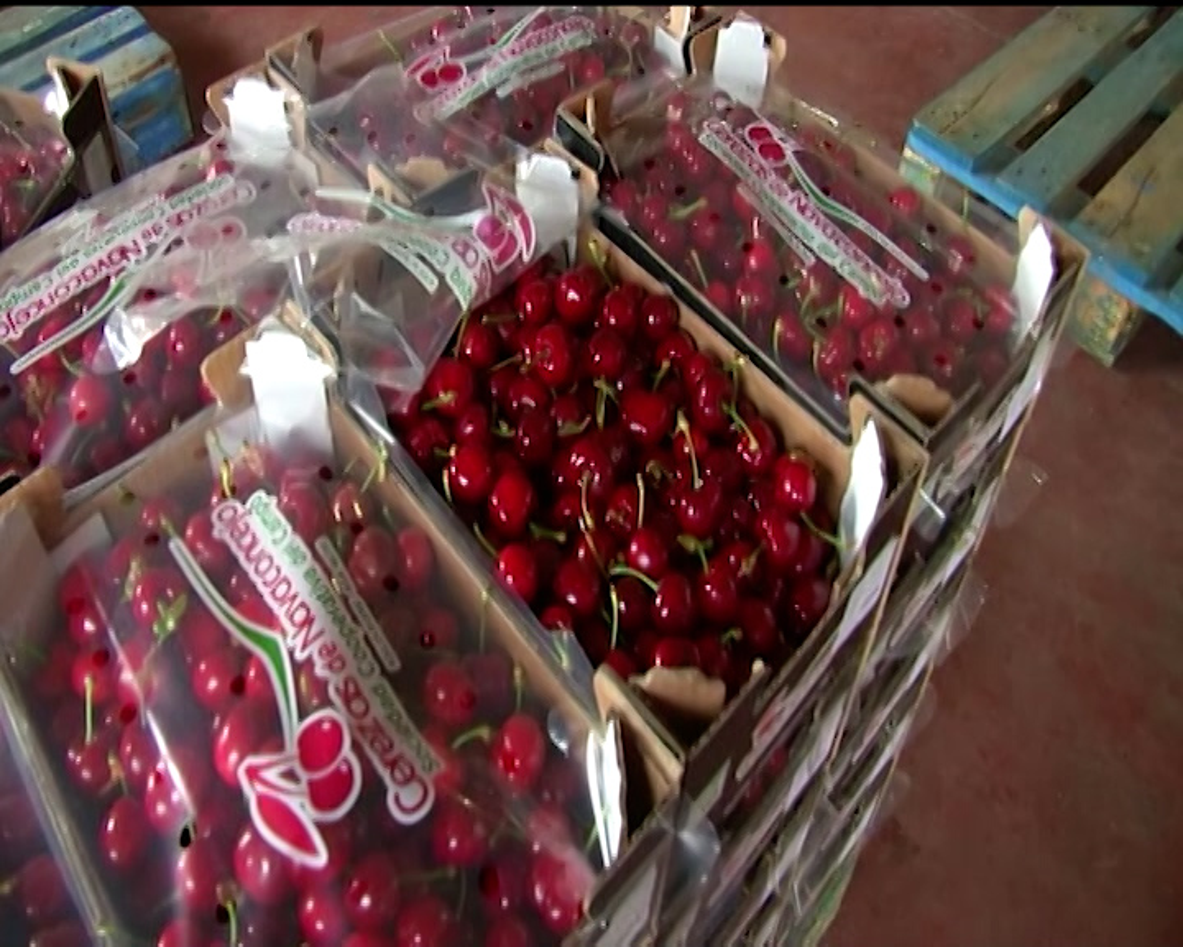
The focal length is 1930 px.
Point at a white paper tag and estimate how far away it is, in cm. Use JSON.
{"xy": [861, 492], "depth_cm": 100.4}
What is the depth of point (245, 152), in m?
1.17
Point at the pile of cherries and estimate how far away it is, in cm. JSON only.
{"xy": [222, 709], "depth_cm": 90.7}
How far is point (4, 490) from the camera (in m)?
0.95
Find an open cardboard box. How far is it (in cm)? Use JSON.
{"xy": [851, 612], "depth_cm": 97.8}
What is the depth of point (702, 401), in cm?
105.5
